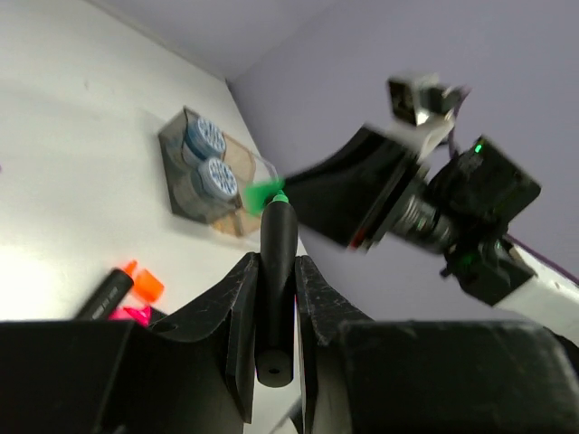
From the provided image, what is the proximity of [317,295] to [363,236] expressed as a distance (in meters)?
0.212

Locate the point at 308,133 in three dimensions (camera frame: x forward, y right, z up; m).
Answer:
(0.882, 0.040, 0.221)

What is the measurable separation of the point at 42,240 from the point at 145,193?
15.7 cm

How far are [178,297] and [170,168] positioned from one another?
0.643 feet

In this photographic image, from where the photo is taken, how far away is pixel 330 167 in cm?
30.7

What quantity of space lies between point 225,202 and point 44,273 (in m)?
0.240

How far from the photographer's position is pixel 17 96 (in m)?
0.364

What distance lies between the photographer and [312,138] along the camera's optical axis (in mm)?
878

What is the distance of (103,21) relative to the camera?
0.569 metres

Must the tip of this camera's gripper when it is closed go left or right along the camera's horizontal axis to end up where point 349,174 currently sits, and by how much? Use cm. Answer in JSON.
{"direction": "right", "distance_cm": 5.2}

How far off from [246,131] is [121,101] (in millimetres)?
384

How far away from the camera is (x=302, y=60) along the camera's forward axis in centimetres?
88.4

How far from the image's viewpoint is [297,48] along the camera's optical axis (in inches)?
35.08

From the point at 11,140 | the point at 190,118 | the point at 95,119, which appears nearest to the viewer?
the point at 11,140

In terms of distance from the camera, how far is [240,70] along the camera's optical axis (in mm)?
941

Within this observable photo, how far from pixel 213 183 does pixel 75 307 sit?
0.741 ft

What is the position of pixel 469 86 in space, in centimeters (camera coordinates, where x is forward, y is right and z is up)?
(72.7, 36.9, 28.1)

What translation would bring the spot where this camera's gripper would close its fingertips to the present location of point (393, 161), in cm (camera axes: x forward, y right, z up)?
(13.1, 8.6, 6.4)

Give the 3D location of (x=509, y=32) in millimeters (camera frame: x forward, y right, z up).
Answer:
(693, 431, 376)

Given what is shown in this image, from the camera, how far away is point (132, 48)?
0.605m

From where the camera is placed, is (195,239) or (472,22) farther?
(472,22)

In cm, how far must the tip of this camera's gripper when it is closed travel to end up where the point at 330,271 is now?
73.1

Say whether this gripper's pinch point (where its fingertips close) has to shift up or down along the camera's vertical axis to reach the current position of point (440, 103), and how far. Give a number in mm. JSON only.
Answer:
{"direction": "up", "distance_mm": 113}

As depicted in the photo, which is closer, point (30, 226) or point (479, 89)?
point (30, 226)

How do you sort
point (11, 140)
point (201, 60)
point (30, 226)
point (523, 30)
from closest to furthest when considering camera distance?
point (30, 226)
point (11, 140)
point (523, 30)
point (201, 60)

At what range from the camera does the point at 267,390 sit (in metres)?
0.477
